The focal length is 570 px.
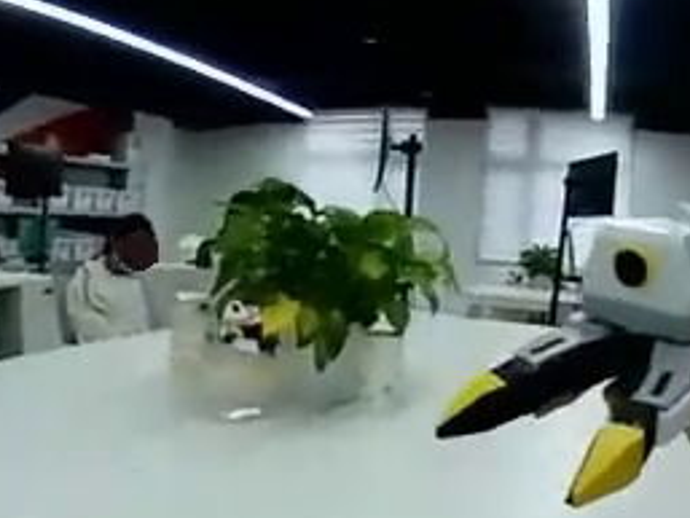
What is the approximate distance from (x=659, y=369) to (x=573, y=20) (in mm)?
3933

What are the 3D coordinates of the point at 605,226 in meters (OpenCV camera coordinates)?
(0.149, -0.021, 0.305)

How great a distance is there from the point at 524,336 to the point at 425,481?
111.2 cm

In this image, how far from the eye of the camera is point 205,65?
495.5cm

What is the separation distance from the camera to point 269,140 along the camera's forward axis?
19.735 ft

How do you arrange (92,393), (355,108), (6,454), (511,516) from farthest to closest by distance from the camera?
(355,108) > (92,393) > (6,454) > (511,516)

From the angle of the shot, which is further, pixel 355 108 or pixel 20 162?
pixel 355 108

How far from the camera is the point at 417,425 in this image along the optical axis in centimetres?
74.3

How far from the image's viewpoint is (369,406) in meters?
0.827

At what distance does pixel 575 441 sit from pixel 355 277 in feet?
1.231

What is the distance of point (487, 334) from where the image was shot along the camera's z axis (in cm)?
158.7

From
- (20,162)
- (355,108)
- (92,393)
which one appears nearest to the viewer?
(92,393)

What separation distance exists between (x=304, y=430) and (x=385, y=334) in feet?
0.620

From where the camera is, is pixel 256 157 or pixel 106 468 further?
pixel 256 157

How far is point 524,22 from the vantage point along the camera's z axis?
3.722m

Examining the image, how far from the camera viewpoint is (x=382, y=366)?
31.95 inches

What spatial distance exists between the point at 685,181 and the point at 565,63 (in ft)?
5.651

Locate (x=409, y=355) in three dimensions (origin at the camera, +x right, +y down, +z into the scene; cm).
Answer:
(14.3, 21.6, 125.5)

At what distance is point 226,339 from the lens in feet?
2.873

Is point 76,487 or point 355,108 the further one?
point 355,108

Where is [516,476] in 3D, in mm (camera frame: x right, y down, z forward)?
(184, 237, 568)

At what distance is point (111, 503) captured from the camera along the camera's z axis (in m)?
0.460

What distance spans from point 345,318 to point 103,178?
5.716m
